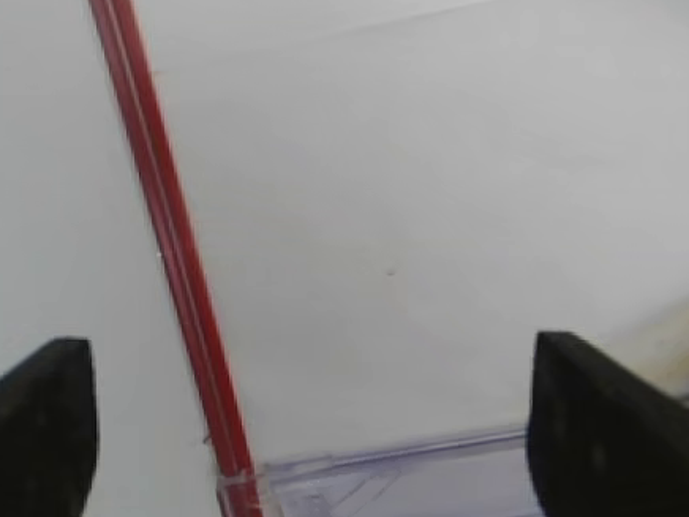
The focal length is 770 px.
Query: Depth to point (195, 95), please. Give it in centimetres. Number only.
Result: 20.4
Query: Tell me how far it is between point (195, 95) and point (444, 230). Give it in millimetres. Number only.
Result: 79
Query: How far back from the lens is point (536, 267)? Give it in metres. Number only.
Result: 0.226
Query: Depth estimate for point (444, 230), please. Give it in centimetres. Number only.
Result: 22.1
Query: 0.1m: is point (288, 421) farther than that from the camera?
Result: yes
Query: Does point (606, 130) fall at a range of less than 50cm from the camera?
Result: yes
